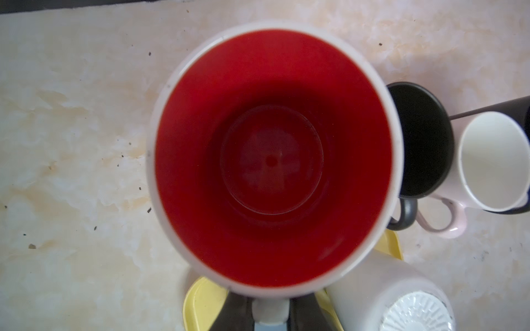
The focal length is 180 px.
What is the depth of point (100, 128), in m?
0.205
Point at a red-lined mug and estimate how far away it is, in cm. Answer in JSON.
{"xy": [306, 179], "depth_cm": 12.7}
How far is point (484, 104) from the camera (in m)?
0.293
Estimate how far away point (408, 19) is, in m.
0.280
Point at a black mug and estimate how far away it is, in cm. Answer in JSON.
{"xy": [424, 119], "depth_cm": 16.9}
